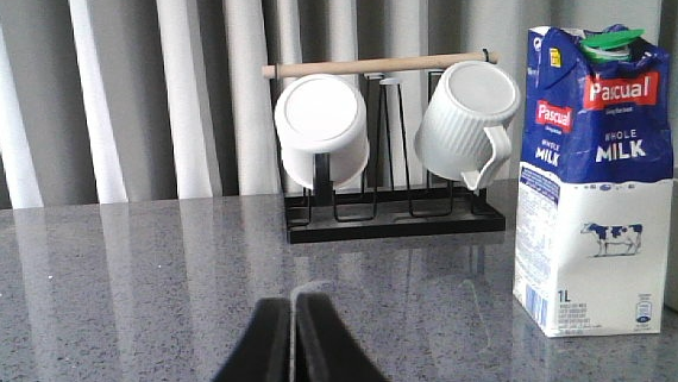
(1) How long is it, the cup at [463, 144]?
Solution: About 11.7 cm
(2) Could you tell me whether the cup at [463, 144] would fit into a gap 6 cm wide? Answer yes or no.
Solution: No
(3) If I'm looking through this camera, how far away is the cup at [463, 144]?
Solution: About 55.3 cm
